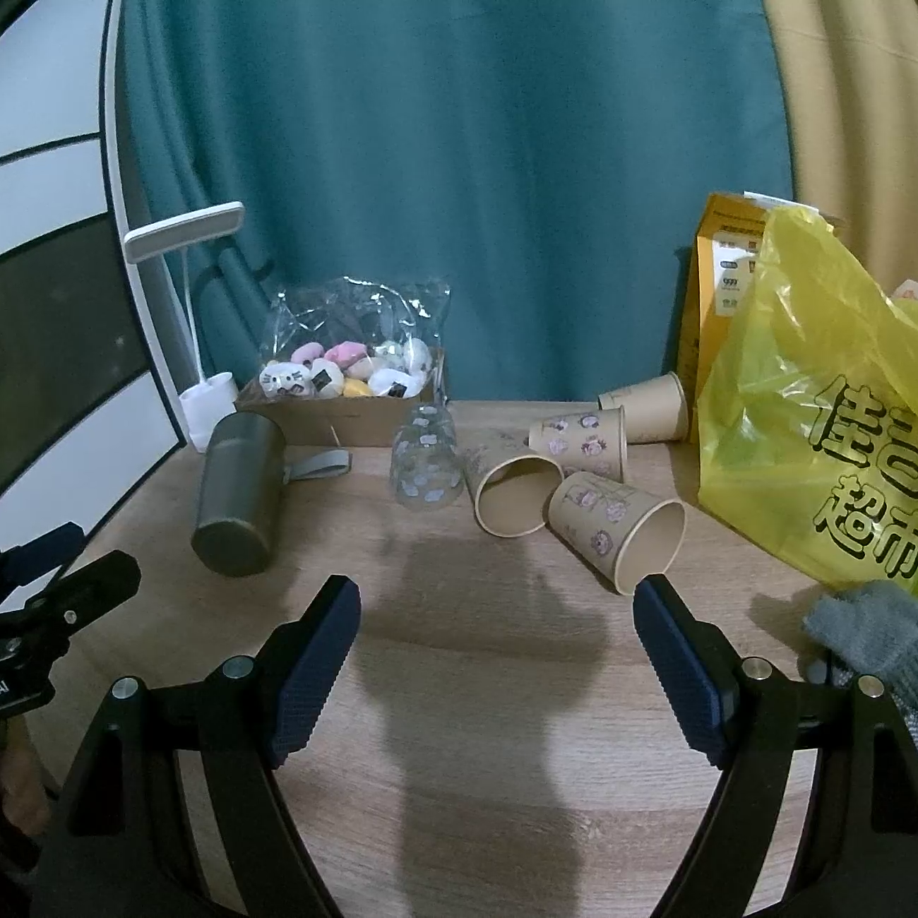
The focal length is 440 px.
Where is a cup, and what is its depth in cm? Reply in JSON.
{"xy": [626, 530], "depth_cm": 25.5}
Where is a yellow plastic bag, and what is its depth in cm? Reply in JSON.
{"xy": [861, 486], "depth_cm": 23.1}
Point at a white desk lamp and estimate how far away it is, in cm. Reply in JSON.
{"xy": [210, 400], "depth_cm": 50.6}
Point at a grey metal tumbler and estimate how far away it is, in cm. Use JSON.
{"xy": [241, 482], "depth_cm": 31.7}
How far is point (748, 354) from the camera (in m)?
0.274
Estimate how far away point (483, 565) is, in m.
0.324
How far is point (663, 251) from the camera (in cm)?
37.6
